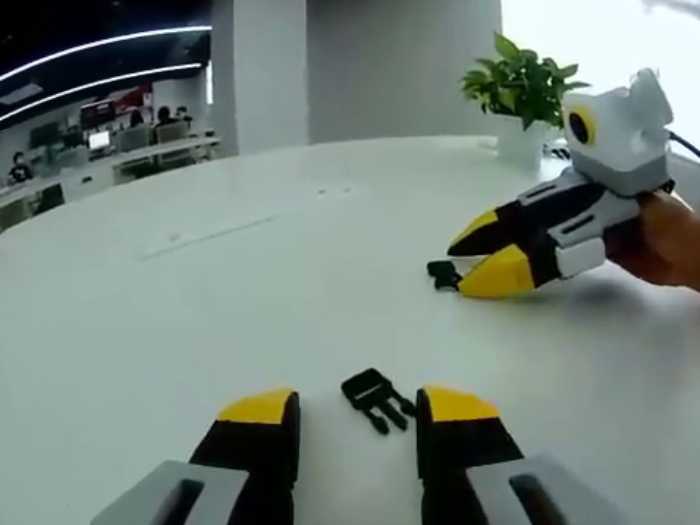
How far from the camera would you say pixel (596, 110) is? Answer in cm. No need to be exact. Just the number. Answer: 12
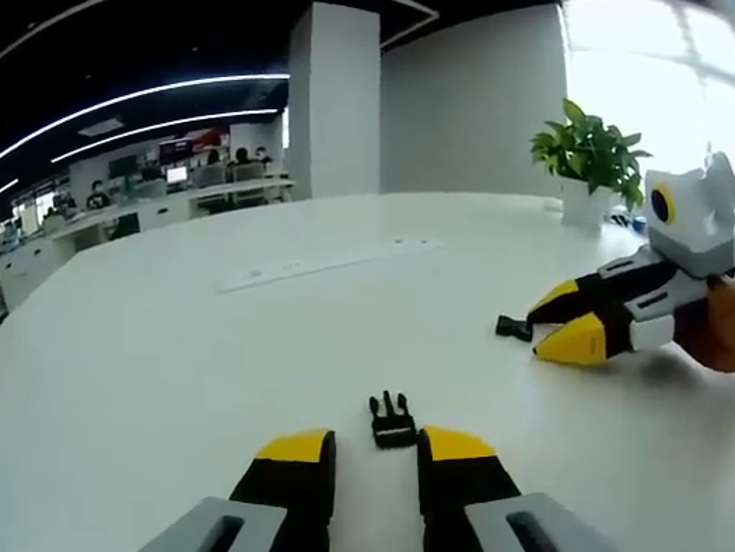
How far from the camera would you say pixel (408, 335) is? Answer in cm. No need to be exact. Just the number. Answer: 20
